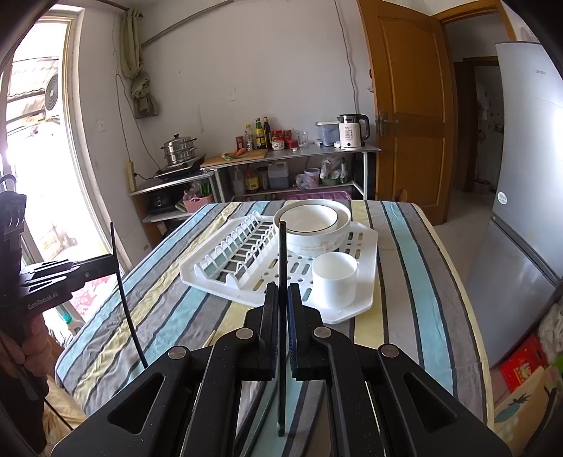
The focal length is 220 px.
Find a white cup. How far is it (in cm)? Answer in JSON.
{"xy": [335, 270], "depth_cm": 32.0}
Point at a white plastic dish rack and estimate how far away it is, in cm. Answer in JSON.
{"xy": [233, 265], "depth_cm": 44.5}
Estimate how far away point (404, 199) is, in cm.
153.6
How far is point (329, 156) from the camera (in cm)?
148.1
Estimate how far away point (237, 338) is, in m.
0.07
